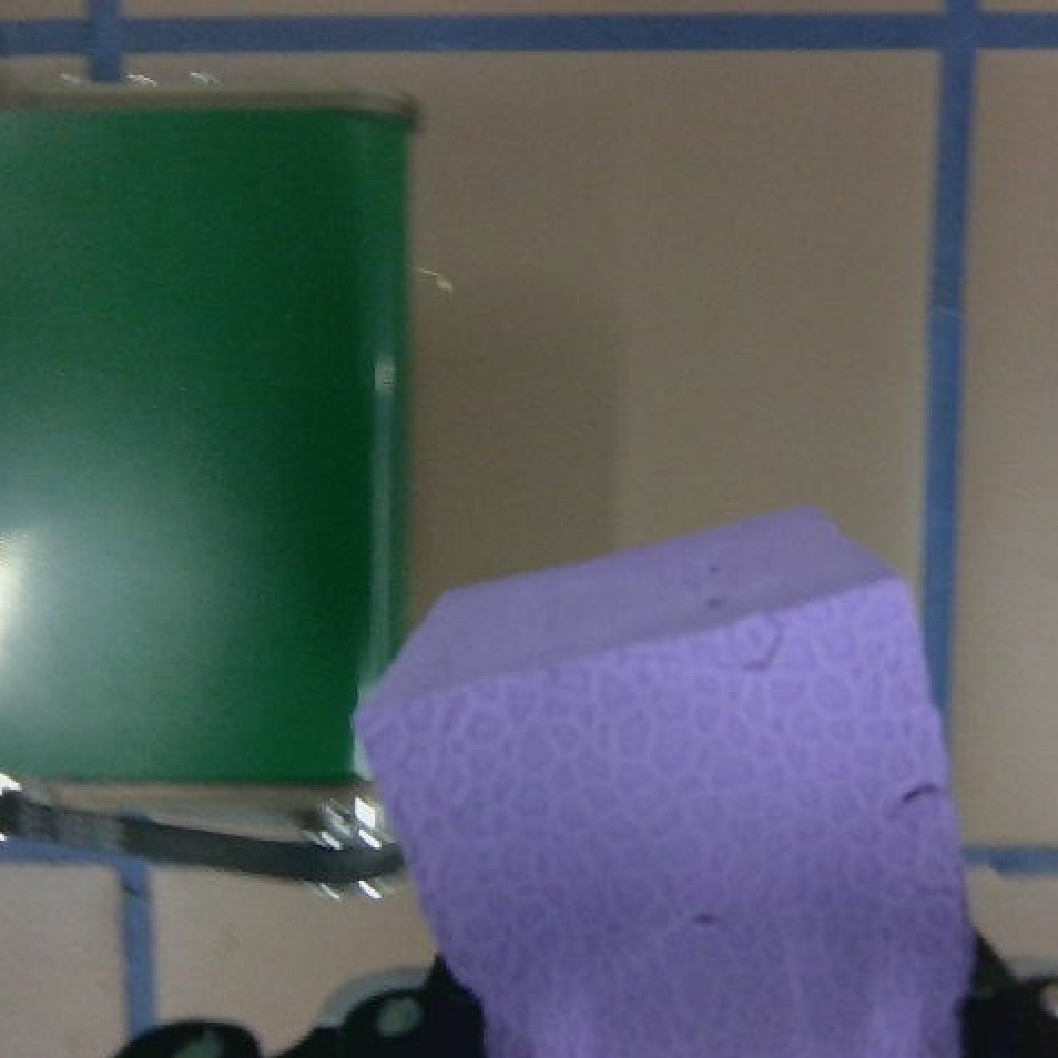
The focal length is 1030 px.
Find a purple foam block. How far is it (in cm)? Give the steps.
Location: (662, 770)
Edge pixels: (420, 887), (946, 770)
Span in pixels = sqrt((946 - 420)^2 + (887 - 770)^2) = 539 px
Real span: about 6.0 cm
Distance = focal length * real span / span in pixels = 1030 * 6.0 / 539 = 11.5 cm
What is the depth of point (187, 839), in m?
0.303
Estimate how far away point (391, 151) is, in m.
0.256
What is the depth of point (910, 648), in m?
0.113
